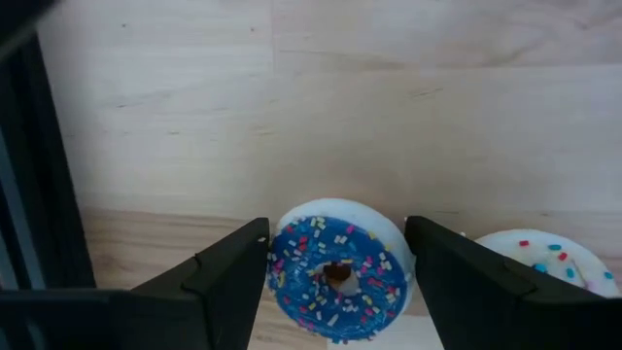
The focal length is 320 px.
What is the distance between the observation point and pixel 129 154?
0.382ft

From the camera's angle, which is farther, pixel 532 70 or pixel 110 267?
pixel 110 267

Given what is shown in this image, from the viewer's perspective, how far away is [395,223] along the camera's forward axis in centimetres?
10.3

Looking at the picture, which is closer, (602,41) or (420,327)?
(602,41)

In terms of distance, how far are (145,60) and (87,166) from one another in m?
0.051

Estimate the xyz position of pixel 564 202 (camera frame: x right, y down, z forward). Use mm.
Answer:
(72, 7, 89)

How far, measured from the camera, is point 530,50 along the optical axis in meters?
0.080

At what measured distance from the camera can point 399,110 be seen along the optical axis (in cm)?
9.1

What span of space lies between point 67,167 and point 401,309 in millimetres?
134

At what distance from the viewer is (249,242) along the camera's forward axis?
0.085 m

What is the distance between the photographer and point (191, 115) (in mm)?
106

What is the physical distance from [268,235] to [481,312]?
63mm

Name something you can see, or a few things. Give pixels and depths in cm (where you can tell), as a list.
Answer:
- small blue donut (338, 276): 10.2 cm
- white donut (549, 261)

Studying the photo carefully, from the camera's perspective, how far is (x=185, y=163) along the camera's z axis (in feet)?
0.369

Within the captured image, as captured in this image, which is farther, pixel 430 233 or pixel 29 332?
pixel 430 233

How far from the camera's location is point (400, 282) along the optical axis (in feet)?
0.295

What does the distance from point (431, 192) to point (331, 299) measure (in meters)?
0.045

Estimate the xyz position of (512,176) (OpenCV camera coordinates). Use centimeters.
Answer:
(5.8, -0.1, 9.0)
